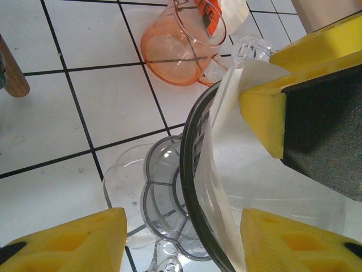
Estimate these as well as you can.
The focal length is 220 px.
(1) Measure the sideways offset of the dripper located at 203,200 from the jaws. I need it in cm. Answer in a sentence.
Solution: The side offset from the fingertips to the dripper located at 203,200 works out to 0.9 cm to the right.
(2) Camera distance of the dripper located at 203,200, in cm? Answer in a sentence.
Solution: The camera depth at the dripper located at 203,200 is 9.4 cm.
